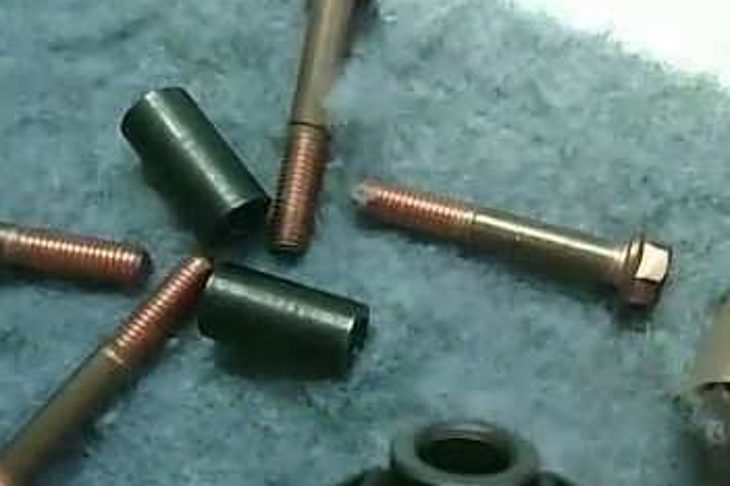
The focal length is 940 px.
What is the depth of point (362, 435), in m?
0.215
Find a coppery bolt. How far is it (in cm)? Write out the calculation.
Location: (635, 266)
Edges: (366, 178), (663, 279)
Size in the image = √((663 - 366)² + (279 - 178)²) = 314 px
Real size ≈ 7.3 cm
Depth = focal length × real size / size in the image = 940 × 7.3 / 314 = 21.9 cm
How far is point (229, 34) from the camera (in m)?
0.229
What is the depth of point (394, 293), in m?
0.220
